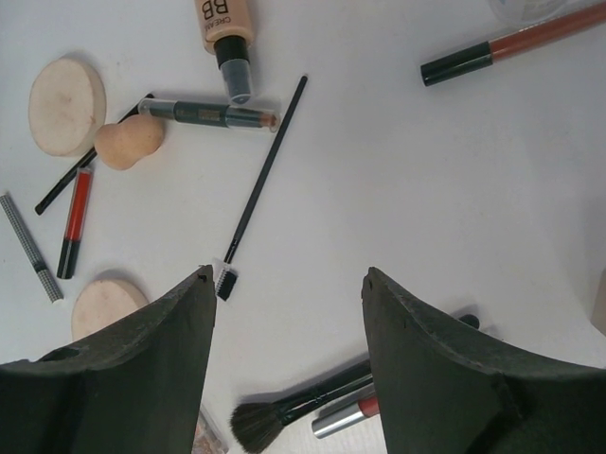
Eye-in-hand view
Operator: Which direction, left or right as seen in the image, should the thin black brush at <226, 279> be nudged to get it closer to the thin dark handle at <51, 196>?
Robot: left
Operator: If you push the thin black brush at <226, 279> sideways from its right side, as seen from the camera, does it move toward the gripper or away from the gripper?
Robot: away from the gripper
